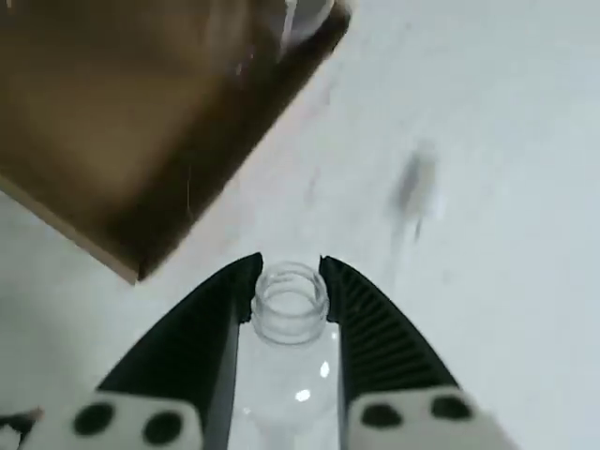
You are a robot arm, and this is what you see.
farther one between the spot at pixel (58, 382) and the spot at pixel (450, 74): The spot at pixel (450, 74)
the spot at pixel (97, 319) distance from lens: 22 centimeters
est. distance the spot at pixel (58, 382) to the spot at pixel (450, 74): 29 centimeters
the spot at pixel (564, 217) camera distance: 32 centimeters
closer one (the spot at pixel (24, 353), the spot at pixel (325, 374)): The spot at pixel (24, 353)
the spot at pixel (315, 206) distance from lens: 26 centimeters
